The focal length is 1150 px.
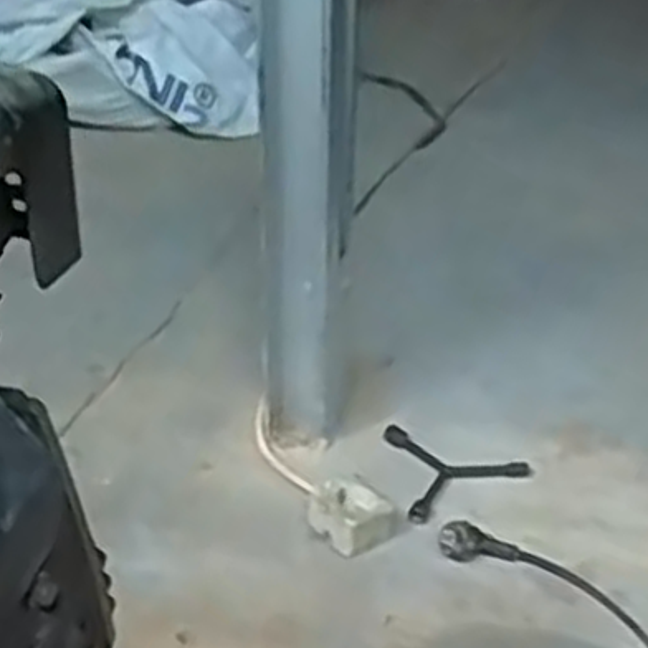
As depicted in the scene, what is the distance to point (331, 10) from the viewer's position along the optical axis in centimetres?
106.7

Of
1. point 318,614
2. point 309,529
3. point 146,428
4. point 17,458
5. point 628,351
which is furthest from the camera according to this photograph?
point 628,351

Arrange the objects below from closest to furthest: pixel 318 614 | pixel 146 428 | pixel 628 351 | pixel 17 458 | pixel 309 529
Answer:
pixel 17 458
pixel 318 614
pixel 309 529
pixel 146 428
pixel 628 351

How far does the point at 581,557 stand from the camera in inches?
41.89

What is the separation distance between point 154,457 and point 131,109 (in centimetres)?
124.2

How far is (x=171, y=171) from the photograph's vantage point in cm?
212.9

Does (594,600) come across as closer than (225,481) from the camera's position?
Yes

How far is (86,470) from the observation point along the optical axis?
1162mm

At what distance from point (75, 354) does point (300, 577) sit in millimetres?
528

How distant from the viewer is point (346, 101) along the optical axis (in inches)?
44.20

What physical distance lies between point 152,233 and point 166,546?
33.74 inches

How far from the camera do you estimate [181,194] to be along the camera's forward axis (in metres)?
2.048

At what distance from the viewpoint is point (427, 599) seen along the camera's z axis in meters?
1.015

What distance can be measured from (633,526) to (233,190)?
118.9cm

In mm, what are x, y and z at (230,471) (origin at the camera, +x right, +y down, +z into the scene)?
(-97, 153, 1182)

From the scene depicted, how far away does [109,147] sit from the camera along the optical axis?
2.064 m

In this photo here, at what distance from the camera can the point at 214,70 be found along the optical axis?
7.418 feet

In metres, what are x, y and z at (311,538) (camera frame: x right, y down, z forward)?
(-0.012, 0.201, 1.072)

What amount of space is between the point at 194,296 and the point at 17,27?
90.0cm

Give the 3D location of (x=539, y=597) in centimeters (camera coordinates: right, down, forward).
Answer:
(19.2, 24.4, 101.3)

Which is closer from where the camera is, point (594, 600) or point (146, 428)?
point (594, 600)

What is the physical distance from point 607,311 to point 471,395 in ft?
0.852

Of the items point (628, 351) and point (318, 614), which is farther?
point (628, 351)
